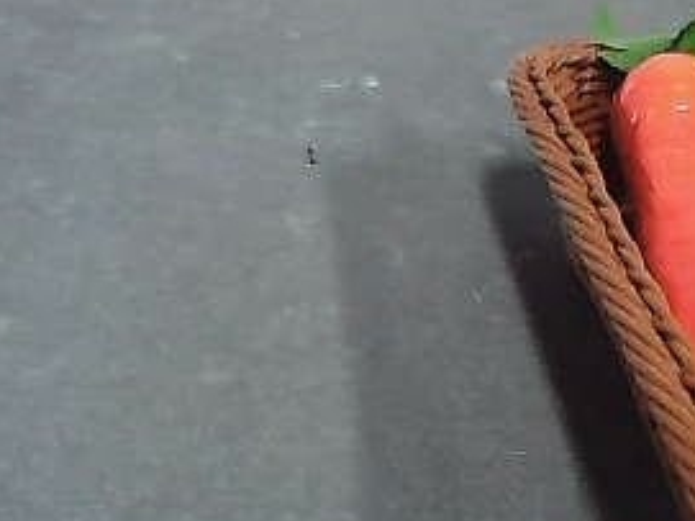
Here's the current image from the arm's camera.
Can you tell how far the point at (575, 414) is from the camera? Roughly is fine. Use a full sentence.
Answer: The point at (575, 414) has a depth from the camera of 0.34 metres.
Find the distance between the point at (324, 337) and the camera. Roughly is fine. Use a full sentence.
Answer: The distance between the lens and the point at (324, 337) is 0.37 metres.
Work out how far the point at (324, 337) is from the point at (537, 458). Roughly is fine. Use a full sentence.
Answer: As the crow flies, the point at (324, 337) to the point at (537, 458) is 0.08 metres.
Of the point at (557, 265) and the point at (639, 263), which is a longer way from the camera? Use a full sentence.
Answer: Of the point at (557, 265) and the point at (639, 263), the one sitting further away is the point at (557, 265).
